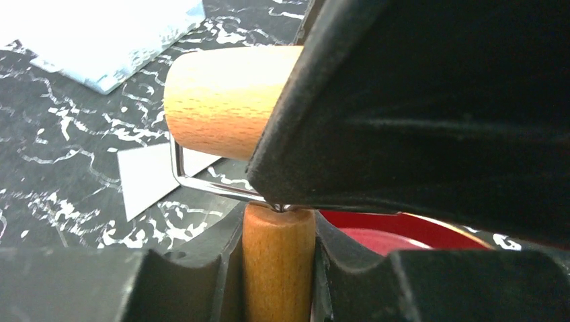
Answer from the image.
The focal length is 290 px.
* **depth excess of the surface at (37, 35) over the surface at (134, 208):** 10.1 cm
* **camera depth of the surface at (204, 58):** 7.0 cm
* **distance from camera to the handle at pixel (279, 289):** 8.4 cm
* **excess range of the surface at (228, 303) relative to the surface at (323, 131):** 2.9 cm
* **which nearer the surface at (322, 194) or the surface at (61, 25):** The surface at (322, 194)
